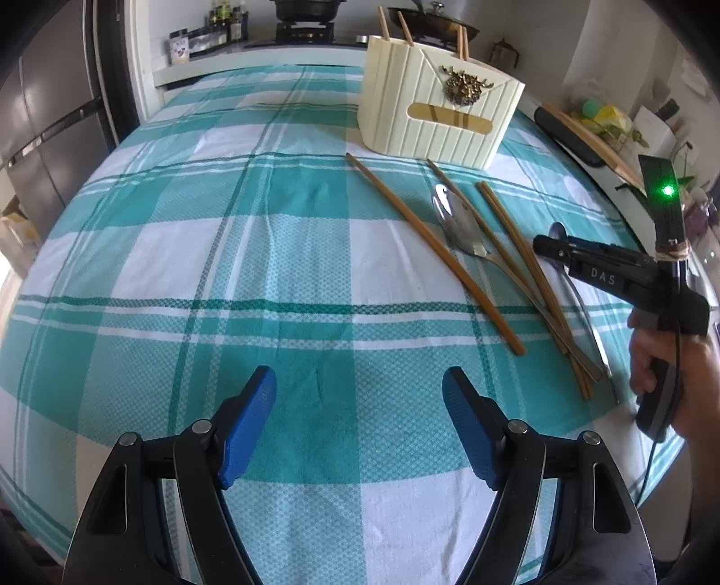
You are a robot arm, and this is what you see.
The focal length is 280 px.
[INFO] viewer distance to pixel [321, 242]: 7 inches
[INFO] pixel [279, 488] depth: 4 inches
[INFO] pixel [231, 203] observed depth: 8 inches
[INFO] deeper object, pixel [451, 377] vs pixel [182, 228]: Pixel [182, 228]
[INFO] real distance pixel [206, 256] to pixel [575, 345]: 11 inches
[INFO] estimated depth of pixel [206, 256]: 7 inches
